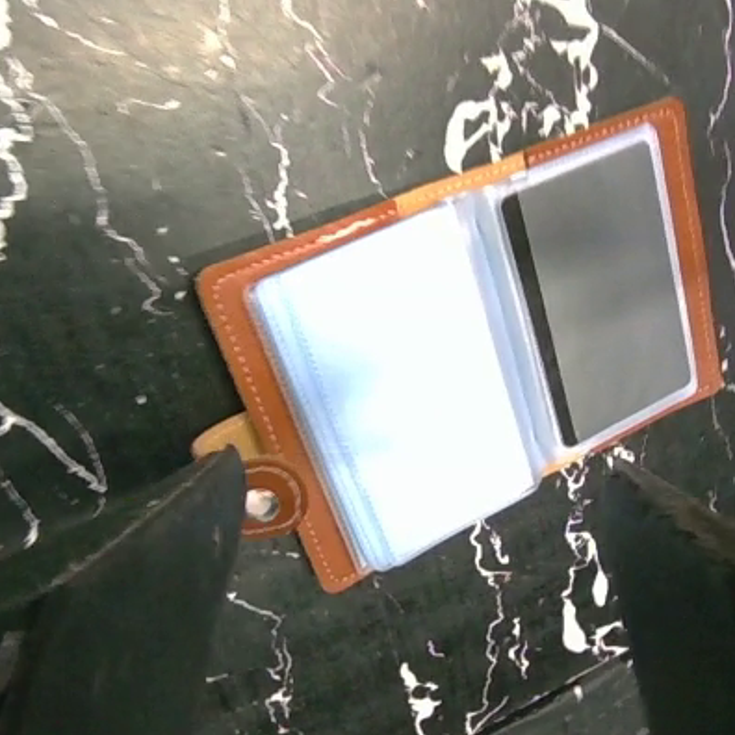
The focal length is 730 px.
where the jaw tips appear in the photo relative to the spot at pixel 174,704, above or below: Above.
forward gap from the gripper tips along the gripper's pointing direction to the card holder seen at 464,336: 2.5 inches.
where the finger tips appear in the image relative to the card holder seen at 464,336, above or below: Below.
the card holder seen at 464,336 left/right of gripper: Right.
